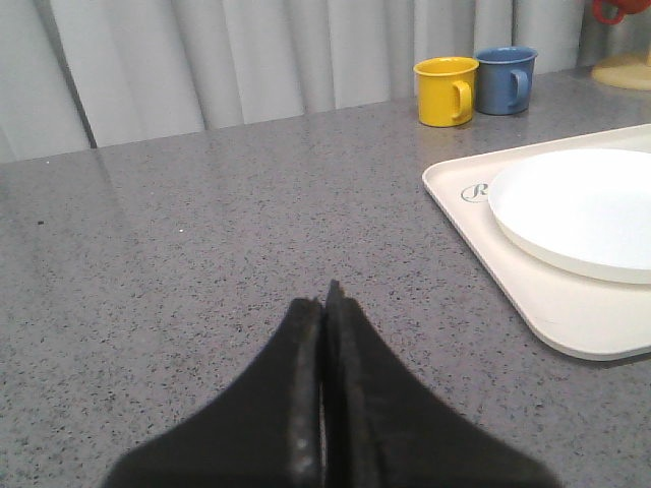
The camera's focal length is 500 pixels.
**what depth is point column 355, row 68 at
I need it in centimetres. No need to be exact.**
72

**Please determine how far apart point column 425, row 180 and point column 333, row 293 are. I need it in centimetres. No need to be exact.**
37

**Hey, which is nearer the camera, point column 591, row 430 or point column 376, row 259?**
point column 591, row 430

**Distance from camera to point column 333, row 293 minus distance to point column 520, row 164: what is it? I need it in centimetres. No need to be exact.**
-34

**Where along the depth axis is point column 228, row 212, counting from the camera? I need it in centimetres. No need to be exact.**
50

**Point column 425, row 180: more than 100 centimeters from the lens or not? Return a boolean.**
false

